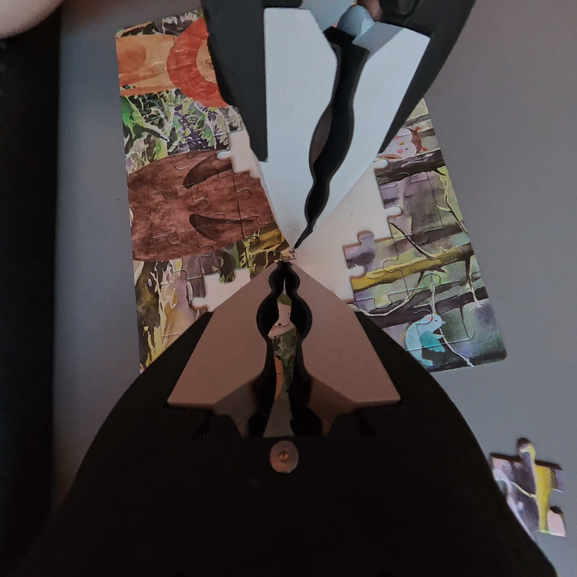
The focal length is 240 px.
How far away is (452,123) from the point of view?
0.528ft

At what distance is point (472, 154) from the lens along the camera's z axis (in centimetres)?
15.6

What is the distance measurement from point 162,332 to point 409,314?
0.509 feet

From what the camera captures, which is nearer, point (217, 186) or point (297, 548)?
point (297, 548)

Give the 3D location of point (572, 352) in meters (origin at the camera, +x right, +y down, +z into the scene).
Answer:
(0.158, 0.036, 0.134)

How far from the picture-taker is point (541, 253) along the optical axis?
0.14 m

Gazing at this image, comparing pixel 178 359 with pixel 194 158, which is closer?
pixel 178 359

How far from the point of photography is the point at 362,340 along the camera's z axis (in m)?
0.08

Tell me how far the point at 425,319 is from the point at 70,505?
0.16 metres

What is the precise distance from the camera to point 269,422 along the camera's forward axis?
0.14 m

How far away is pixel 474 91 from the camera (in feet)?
0.54

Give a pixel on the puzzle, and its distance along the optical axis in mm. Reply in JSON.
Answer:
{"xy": [193, 199], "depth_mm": 169}

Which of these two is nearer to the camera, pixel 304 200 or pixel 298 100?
pixel 298 100

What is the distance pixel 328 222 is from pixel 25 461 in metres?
0.23

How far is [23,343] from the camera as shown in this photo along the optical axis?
15.0 centimetres

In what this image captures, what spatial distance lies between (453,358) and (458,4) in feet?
0.50

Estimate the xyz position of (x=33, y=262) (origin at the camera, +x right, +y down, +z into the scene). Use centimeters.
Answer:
(-17.1, -1.7, 16.2)

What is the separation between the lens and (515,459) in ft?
0.42
